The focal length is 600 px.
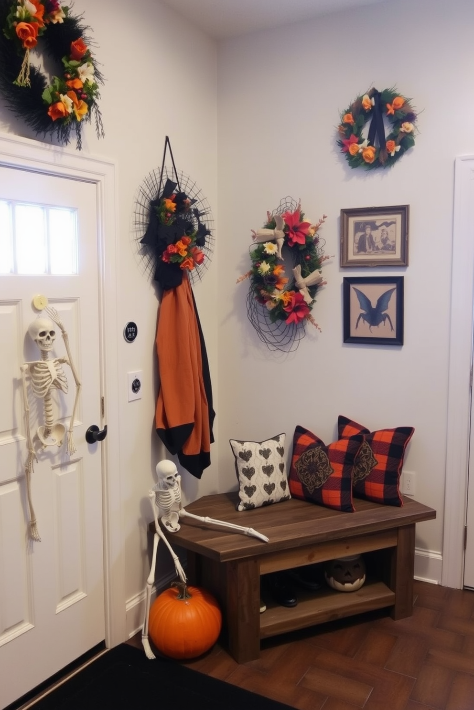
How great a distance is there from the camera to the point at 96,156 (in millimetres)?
2293

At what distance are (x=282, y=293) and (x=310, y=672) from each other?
5.46 feet

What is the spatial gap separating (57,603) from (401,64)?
2760 millimetres

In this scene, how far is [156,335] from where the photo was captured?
269 centimetres

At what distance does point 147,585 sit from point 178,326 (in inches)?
43.8

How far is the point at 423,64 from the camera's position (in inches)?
107

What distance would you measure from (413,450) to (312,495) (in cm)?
56

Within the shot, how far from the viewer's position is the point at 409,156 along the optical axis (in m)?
2.79

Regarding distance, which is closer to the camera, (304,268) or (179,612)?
(179,612)

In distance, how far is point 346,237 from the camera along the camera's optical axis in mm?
2938

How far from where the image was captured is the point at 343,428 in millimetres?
2973

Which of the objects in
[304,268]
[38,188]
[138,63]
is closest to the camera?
[38,188]

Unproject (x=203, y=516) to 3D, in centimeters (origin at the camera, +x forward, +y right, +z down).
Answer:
(268, -15, 73)

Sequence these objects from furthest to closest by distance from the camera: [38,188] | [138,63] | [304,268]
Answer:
1. [304,268]
2. [138,63]
3. [38,188]

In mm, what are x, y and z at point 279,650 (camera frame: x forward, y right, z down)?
(2477, 178, 1228)

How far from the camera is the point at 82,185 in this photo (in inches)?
89.0

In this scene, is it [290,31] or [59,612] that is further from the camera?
[290,31]

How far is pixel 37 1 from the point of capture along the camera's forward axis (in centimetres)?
183

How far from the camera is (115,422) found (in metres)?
2.48

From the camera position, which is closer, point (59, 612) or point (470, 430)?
point (59, 612)

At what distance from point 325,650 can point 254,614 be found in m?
0.35

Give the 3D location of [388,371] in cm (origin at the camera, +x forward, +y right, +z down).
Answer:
(294, 75, 8)

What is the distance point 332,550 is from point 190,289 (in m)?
1.34
